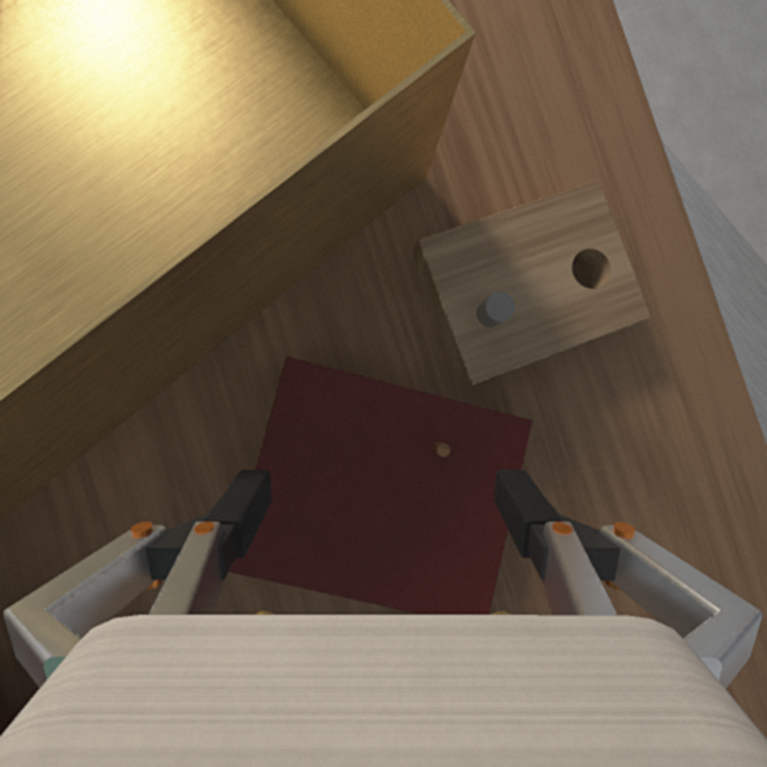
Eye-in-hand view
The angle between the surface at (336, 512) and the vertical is 90°.
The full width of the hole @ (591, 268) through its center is 0.7 inches.
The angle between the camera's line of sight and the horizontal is 84°.
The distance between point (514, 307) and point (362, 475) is 3.6 inches.
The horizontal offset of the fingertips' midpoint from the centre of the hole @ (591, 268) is 4.9 inches.
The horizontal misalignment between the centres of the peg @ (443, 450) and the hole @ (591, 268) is 4.0 inches.
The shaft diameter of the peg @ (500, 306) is 0.5 inches.
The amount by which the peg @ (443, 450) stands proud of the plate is 0.3 inches.
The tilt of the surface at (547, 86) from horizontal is 0°.
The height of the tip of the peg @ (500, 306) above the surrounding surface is 0.5 inches.
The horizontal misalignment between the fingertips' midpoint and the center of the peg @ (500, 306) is 3.2 inches.
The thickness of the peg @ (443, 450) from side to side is 0.2 inches.
